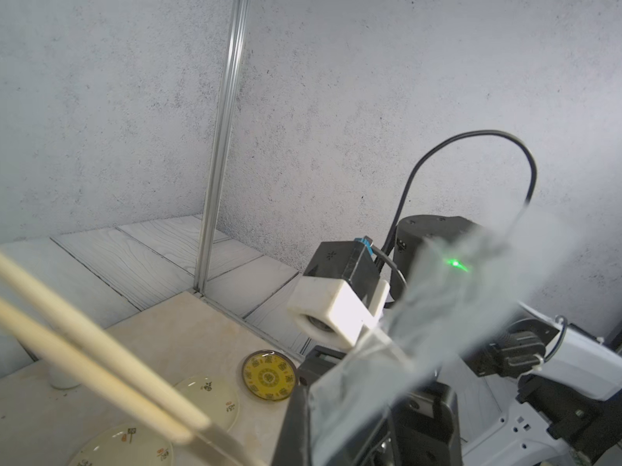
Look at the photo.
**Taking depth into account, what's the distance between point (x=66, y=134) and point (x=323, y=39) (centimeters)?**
roughly 55.9 centimeters

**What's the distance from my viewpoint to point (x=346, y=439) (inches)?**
roughly 5.1 inches

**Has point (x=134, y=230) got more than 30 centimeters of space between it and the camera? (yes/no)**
yes

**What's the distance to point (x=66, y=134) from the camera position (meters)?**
roughly 0.454 meters

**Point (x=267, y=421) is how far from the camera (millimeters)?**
roughly 548 millimeters

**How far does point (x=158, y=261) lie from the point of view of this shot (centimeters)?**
roughly 72.5 centimeters

